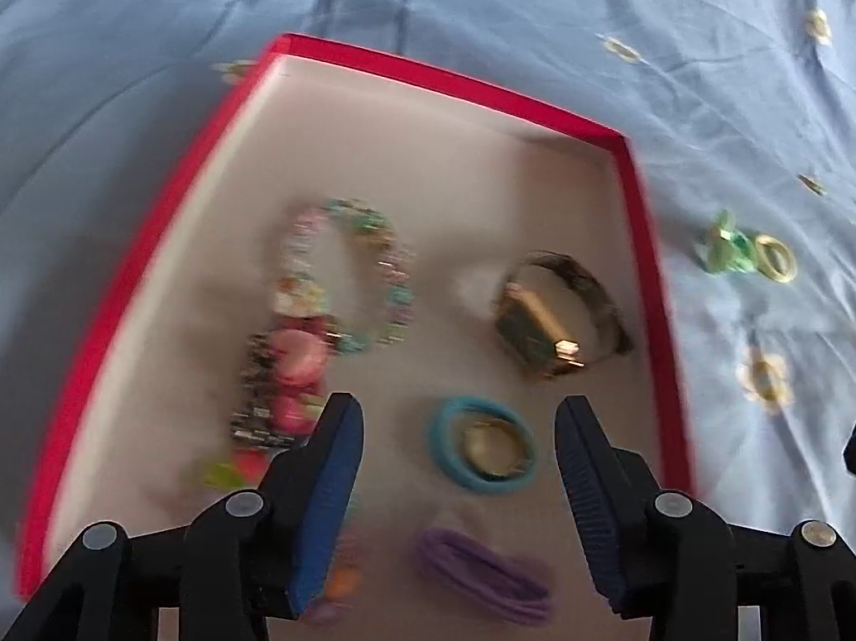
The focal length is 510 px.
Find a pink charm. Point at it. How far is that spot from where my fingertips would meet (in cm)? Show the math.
Where the fingertips would meet: at (457, 412), depth: about 13.1 cm
Pink charm: at (300, 352), depth: about 16.2 cm
Ahead = object depth - fingertip depth = 16.2 - 13.1 = 3.1 cm
Right of the fingertips: about -5.2 cm
Down from the fingertips: about -1.0 cm
Straight-line distance = sqrt(ahead^2 + right^2 + down^2) = sqrt(3.1^2 + (-5.2)^2 + (-1.0)^2) = 6.1 cm
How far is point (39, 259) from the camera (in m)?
0.152
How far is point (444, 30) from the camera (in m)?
0.334
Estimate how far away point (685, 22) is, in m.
0.448
